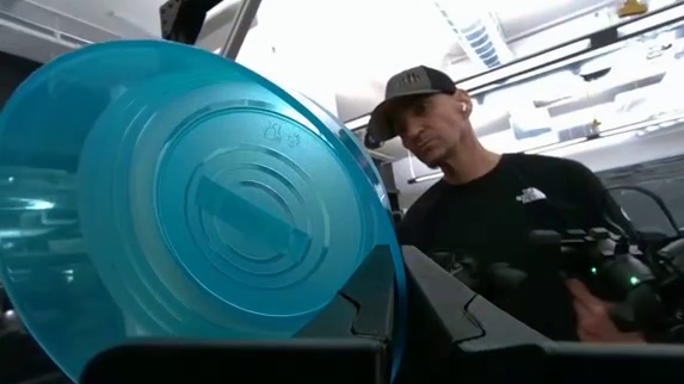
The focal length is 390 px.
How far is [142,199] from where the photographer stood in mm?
147

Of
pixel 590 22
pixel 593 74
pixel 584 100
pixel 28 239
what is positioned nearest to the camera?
pixel 28 239

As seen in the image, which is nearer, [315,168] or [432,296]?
[432,296]

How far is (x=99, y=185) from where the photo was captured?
145 mm

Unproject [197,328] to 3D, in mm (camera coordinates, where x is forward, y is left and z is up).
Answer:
(151, 56, -53)

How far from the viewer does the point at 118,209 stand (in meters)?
0.148

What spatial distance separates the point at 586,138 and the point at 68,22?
5.550m

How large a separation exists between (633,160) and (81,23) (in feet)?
19.371

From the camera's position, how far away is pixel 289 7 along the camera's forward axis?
3.105 m

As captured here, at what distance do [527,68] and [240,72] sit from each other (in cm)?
294.9

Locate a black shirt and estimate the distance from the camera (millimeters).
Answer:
[495,215], 757 millimeters

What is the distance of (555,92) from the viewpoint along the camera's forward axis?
461.4cm

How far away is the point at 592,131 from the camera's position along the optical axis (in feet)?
15.404

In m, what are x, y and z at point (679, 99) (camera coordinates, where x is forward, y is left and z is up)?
(4.283, -3.912, 1.072)

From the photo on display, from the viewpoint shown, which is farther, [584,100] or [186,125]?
[584,100]

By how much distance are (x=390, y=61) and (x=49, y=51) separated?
2.914m

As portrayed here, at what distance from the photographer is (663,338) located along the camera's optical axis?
39.3cm

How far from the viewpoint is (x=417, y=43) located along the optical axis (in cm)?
354.4
